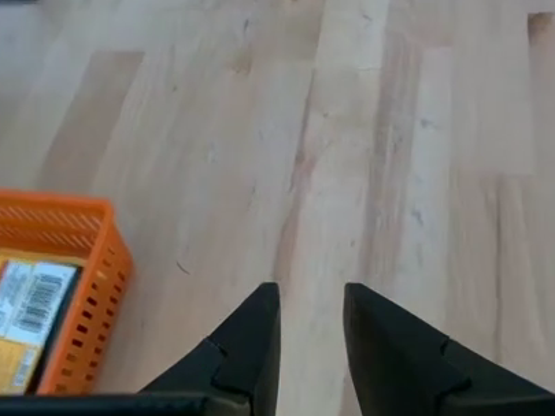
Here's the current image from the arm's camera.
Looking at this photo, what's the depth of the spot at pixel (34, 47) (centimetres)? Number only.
39.1
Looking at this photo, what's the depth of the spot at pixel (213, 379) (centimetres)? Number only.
6.1
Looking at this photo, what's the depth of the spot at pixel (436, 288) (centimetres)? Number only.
23.7
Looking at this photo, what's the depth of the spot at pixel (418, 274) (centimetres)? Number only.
24.2
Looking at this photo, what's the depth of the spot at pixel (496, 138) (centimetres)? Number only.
27.2
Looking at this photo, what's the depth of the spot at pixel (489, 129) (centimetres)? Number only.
27.5
